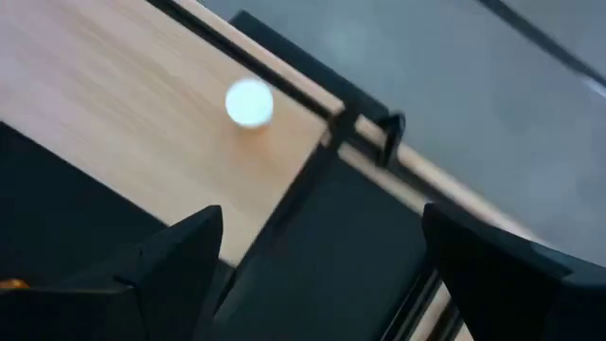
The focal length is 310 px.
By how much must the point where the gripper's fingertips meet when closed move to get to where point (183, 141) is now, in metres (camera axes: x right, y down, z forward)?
(-0.142, -0.052, 0.234)

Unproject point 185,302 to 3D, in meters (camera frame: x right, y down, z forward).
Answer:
(-0.030, 0.034, 0.079)

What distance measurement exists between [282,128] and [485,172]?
1296 millimetres

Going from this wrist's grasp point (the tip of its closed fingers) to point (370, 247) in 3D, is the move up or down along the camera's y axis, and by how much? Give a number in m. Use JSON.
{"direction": "down", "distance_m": 0.085}

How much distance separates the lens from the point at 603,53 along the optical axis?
4.798 feet

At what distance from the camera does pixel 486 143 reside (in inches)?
53.47

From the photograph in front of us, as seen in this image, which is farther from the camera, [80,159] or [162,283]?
[80,159]

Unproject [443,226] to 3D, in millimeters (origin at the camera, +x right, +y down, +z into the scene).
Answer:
(44, 17, 93)

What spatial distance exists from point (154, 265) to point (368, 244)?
0.380m

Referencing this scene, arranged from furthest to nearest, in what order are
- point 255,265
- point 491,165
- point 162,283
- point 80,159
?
point 491,165 > point 255,265 > point 80,159 > point 162,283

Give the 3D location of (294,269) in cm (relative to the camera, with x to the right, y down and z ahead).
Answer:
(-0.9, 12.8, 40.2)

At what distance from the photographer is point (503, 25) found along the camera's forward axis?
4.619ft

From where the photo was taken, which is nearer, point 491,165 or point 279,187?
point 279,187

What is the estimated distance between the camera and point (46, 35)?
334 mm

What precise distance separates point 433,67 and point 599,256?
3.739ft

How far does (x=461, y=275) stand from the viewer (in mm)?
86

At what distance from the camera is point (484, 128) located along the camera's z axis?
1.362 m

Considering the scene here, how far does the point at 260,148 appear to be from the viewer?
0.354 m

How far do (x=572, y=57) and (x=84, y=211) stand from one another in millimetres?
1979

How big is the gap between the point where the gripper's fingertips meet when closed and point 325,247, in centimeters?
31.2

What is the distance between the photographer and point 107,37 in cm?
33.9

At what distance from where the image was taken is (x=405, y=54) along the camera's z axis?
1.336 m

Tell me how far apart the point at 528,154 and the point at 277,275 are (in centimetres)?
146.5

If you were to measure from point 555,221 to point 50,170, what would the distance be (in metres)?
1.780

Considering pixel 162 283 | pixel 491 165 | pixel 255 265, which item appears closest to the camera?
pixel 162 283

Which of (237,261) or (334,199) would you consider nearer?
(237,261)

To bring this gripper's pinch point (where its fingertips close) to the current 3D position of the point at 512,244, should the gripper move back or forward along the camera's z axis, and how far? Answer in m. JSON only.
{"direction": "back", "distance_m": 0.037}
